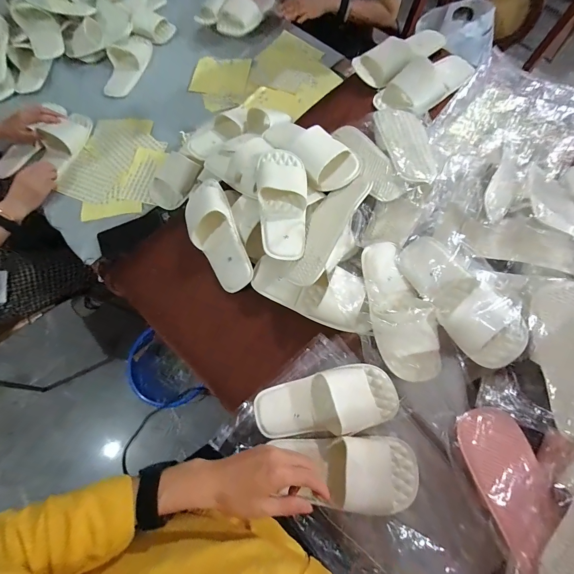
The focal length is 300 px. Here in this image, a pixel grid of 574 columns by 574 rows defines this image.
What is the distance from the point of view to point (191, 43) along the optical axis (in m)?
0.984

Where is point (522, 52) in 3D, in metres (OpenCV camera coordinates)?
(0.788, -0.784, 1.003)

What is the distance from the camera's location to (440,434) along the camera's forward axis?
47.6 centimetres

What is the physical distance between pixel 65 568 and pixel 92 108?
105.0 centimetres

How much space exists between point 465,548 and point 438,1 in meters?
1.526

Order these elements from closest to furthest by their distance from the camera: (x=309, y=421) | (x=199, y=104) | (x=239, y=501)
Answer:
1. (x=239, y=501)
2. (x=309, y=421)
3. (x=199, y=104)

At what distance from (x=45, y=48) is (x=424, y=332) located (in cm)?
133.6

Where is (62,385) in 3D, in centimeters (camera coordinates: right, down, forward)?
(-96.4, 42.0, 128.4)

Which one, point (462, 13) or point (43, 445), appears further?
point (43, 445)

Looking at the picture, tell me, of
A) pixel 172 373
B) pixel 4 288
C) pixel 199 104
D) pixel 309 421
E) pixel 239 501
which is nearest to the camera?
pixel 239 501

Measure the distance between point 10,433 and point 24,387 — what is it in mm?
187

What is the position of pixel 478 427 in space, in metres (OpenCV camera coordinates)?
(0.299, 0.219, 0.468)

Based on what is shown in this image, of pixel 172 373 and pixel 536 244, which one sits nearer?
pixel 536 244

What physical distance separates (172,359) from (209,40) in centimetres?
110.2

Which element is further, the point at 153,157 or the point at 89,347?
the point at 89,347

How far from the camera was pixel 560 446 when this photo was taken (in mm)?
425

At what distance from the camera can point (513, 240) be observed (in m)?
0.532

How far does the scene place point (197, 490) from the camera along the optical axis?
32.9 centimetres

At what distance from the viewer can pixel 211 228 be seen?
0.593 m

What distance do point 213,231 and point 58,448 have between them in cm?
128.9

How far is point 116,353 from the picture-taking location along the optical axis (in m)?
1.362

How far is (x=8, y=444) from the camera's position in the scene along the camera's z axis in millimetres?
1203

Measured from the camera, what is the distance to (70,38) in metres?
0.939
